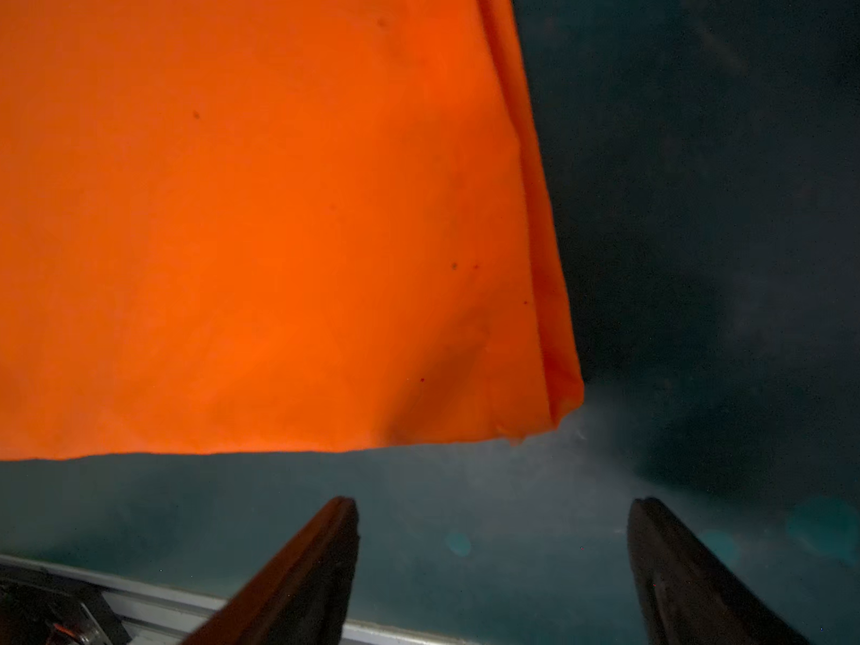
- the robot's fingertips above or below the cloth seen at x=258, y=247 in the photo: below
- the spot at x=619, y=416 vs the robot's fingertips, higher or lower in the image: higher
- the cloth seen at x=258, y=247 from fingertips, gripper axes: left by 6.6 cm, up by 5.8 cm, forward by 4.2 cm
